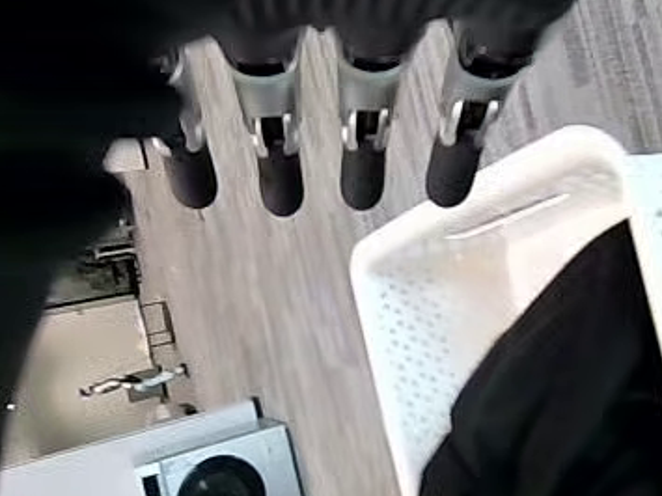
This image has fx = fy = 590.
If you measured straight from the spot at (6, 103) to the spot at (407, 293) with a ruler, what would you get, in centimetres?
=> 35
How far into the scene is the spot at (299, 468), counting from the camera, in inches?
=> 77
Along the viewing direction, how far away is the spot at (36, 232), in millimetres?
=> 58
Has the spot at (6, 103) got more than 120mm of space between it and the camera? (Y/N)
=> N
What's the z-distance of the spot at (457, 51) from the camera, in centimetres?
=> 12
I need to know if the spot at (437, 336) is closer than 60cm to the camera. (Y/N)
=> Y
